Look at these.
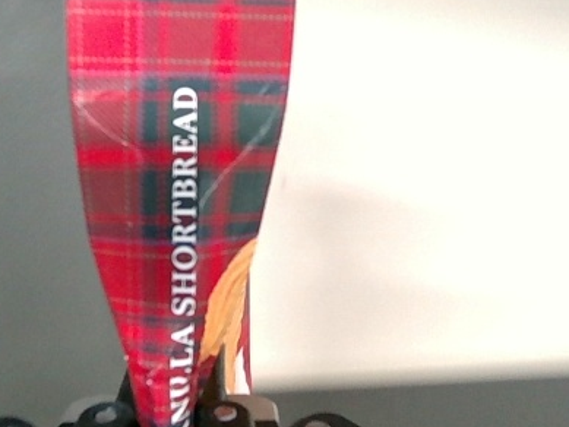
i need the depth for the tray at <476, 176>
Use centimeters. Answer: Looks like 39.5 centimetres.
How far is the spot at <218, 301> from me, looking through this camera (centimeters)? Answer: About 10.9 centimetres.
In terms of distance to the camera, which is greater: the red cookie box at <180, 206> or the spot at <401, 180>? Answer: My answer is the spot at <401, 180>.
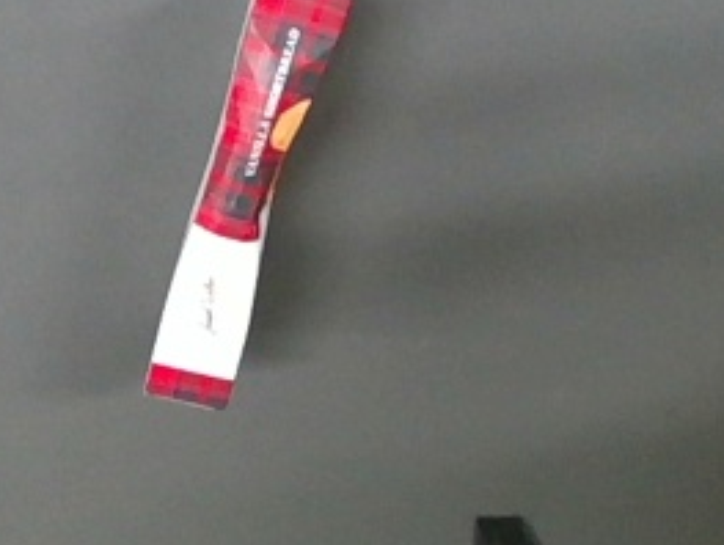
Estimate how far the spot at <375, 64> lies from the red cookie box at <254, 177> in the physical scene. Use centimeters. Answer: approx 12.7 centimetres
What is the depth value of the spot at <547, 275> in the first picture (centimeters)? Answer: The spot at <547, 275> in the first picture sits about 42.4 centimetres away.
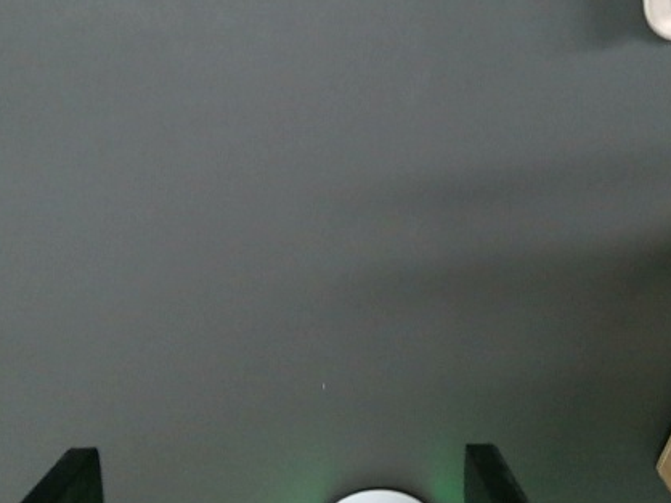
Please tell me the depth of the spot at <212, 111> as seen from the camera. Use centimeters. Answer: 57.1 centimetres.
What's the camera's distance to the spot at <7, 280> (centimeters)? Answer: 63.8 centimetres, roughly.
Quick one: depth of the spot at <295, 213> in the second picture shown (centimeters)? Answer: I'd say 59.1 centimetres.
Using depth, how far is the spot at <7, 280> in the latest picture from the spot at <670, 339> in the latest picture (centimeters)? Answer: It's about 69.3 centimetres.
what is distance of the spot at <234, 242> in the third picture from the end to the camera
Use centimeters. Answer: Depth: 10.5 centimetres.
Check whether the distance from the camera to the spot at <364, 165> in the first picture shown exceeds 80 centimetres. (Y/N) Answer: N
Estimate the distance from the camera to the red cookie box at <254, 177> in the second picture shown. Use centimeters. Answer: Roughly 47.4 centimetres from the viewpoint.
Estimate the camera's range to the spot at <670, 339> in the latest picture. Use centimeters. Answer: The spot at <670, 339> in the latest picture sits about 65.3 centimetres away.
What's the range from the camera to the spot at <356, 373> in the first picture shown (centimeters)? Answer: The depth is 41.3 centimetres.
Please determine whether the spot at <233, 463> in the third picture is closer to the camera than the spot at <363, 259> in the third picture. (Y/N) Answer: N
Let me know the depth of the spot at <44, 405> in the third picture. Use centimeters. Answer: Close to 69.6 centimetres.
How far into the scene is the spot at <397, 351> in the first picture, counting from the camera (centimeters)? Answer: The spot at <397, 351> in the first picture sits about 41.5 centimetres away.
